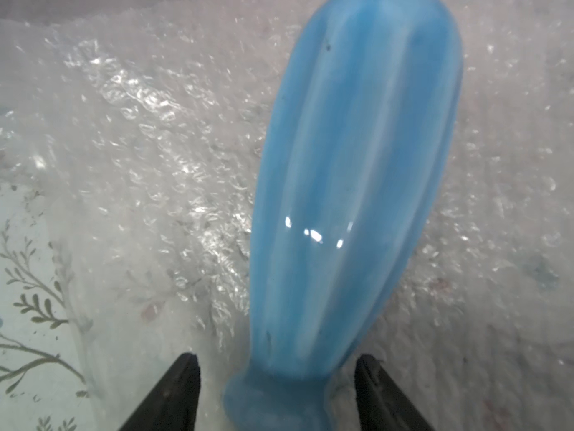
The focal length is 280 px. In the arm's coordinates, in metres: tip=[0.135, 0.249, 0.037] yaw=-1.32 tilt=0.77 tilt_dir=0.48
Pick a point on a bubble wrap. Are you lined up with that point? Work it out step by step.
Bubble wrap: at (526, 333)
Going straight down, the gripper lands at: (288, 360)
Gap right in the image ≈ 0.089 m
Gap up in the image ≈ 0.011 m
Image right, in the arm's axes = (cos(yaw), sin(yaw)) = (cos(-1.32), sin(-1.32)) = (0.248, -0.969)
Image up, in the arm's axes = (-sin(yaw), cos(yaw)) = (0.969, 0.248)
Move = gap right * image right + gap up * image up = 0.089 * (0.248, -0.969) + 0.011 * (0.969, 0.248) = (0.033, -0.084) m
Target = tip + move = (0.135, 0.249) + (0.033, -0.084) = (0.168, 0.165) m
Distance to move = sqrt(0.033^2 + (-0.084)^2) = 0.090 m
Lined up (within 0.02 m)? 0.090 >= 0.02, so no
